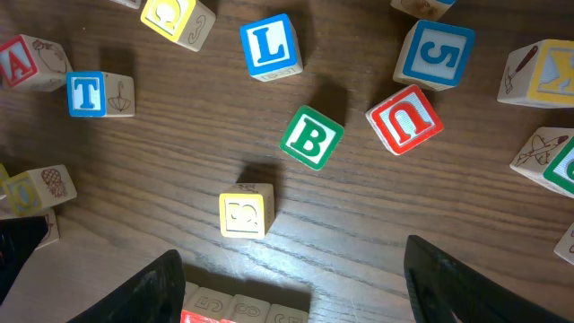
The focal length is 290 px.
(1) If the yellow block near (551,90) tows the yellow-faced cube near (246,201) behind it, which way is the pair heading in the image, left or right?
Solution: Right.
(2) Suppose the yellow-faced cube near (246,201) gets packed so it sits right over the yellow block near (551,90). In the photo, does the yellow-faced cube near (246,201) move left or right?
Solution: Right.
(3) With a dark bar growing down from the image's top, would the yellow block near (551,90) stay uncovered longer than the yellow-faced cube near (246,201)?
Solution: No.
